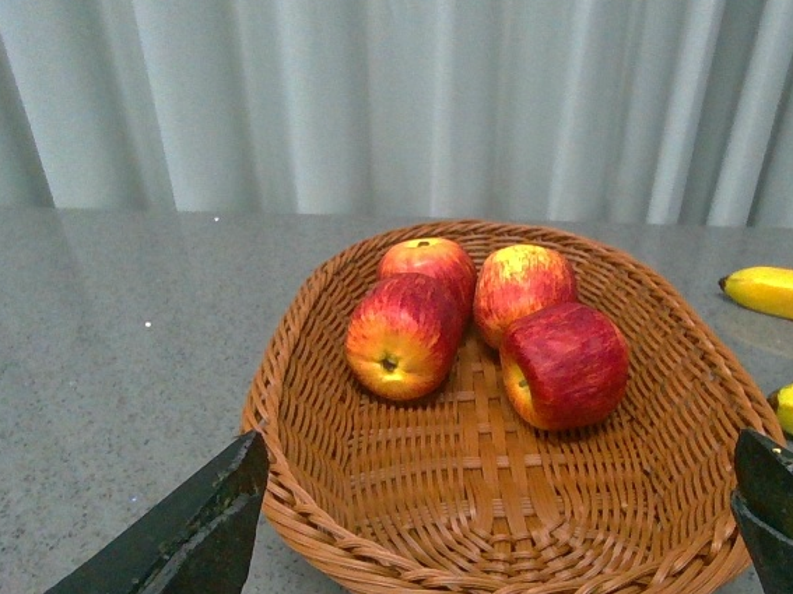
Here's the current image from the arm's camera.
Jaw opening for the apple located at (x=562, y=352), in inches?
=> 2.7in
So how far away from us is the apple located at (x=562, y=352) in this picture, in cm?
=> 28.4cm
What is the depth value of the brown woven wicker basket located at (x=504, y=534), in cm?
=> 25.8cm
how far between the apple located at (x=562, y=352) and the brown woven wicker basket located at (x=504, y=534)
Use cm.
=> 9.3cm
